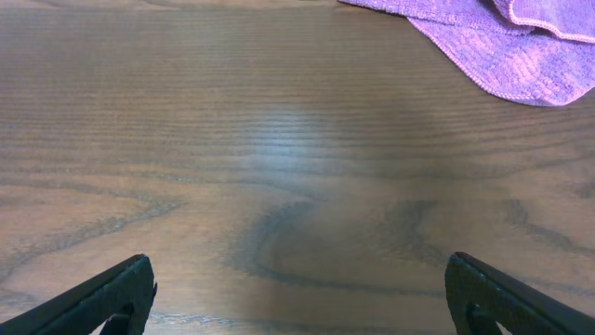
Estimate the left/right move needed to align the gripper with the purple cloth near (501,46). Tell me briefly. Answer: Estimate: 16.5 cm right.
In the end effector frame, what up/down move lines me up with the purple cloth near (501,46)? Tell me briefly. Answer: 5.9 cm up in the tool frame.
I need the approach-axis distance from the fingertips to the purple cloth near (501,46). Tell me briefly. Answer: Approx. 18.8 cm.
